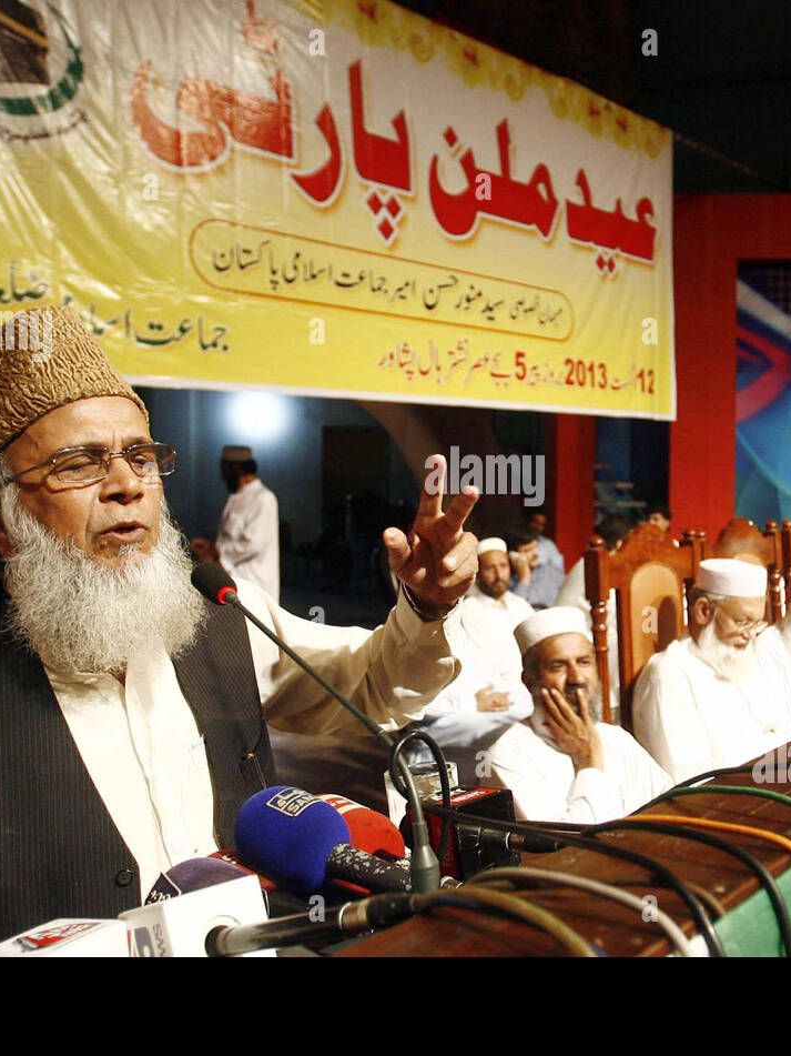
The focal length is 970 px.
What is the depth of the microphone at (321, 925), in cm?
80.1
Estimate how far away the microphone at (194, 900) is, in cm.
79.1
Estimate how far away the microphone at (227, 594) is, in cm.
100.6
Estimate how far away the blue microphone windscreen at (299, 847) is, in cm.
100.5
